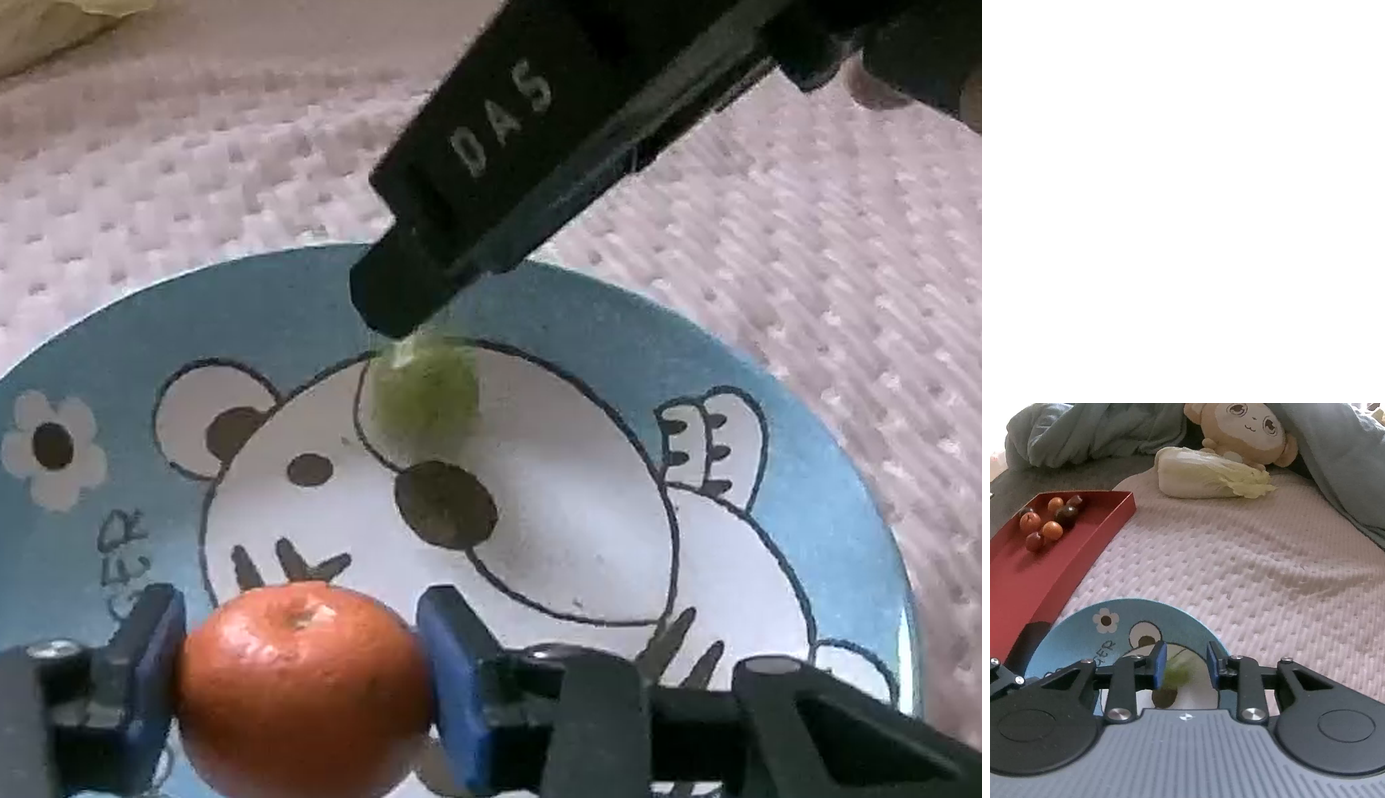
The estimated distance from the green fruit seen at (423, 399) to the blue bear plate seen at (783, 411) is 3.4 inches.
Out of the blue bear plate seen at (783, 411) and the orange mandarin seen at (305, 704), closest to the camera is the orange mandarin.
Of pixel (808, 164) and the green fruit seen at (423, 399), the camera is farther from pixel (808, 164).
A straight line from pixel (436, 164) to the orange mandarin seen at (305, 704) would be 2.9 inches long.
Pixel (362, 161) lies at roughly 13.7 inches from the camera.
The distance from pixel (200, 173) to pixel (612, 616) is 8.3 inches.
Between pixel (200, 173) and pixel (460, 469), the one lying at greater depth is pixel (200, 173).
